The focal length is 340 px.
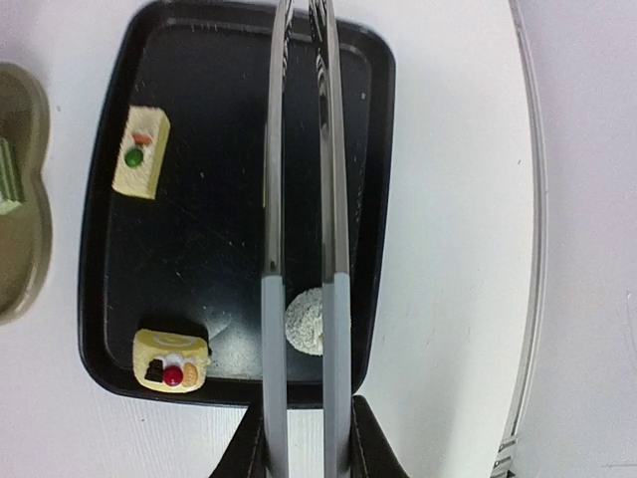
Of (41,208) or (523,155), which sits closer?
(41,208)

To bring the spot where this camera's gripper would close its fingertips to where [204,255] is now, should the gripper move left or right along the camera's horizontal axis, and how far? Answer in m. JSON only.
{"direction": "left", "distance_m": 0.085}

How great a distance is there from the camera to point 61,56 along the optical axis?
0.231 m

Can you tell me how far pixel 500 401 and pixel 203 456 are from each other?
0.338 m

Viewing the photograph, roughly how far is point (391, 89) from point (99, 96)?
0.260 metres

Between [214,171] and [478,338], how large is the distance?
0.310m

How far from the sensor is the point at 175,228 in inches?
10.27

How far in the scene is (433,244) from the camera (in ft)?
1.026

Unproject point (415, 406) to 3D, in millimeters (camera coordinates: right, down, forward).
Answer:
(107, 172, 313)

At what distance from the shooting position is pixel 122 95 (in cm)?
23.9

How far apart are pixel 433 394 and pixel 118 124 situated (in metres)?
0.392

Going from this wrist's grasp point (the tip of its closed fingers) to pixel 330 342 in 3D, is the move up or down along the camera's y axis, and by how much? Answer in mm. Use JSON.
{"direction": "up", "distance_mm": 29}

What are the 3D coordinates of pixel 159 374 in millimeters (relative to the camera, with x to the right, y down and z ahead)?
(-105, 93, 208)

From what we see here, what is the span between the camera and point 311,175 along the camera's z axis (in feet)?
0.937

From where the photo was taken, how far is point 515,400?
0.371 meters

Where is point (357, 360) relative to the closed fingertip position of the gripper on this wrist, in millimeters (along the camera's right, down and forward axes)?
(40, 51, 183)

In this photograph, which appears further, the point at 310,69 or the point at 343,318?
the point at 310,69

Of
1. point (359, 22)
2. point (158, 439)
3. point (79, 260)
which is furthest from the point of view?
point (359, 22)

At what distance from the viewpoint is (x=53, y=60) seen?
0.229 m

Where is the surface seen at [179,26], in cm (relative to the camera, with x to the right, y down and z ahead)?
(-12.1, -19.6, 25.7)

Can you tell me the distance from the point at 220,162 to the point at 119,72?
0.119 m

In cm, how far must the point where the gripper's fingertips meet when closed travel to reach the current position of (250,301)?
18.8

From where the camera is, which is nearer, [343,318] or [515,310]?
[343,318]

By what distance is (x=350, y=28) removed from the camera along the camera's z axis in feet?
0.881

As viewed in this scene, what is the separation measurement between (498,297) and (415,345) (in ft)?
0.370

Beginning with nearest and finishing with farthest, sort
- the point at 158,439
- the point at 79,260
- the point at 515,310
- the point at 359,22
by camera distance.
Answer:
the point at 79,260, the point at 158,439, the point at 359,22, the point at 515,310

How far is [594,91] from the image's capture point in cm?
28.2
